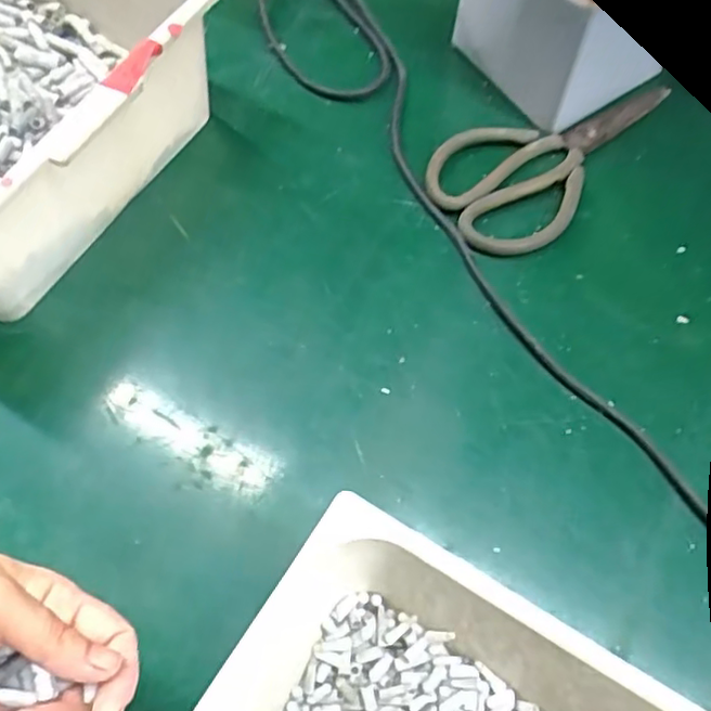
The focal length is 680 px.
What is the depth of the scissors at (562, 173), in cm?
52.5
